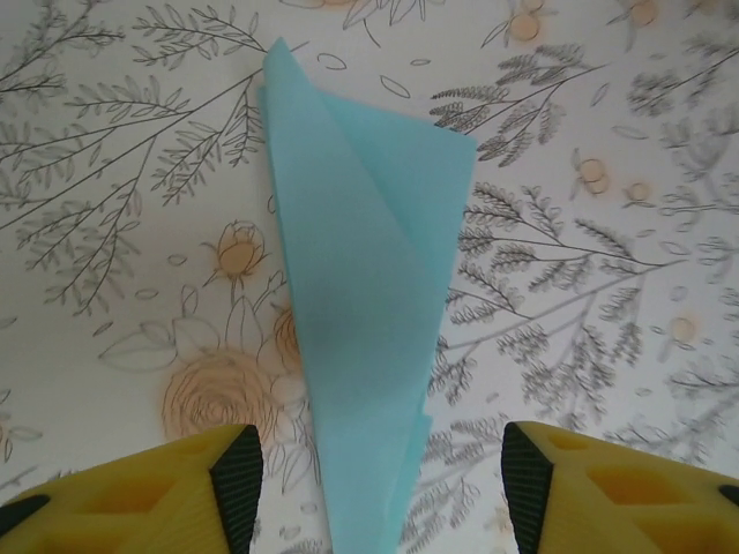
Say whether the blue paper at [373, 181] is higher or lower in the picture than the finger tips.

Higher.

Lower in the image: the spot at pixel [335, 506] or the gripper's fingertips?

The spot at pixel [335, 506].

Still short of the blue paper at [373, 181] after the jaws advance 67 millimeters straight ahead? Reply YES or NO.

YES.

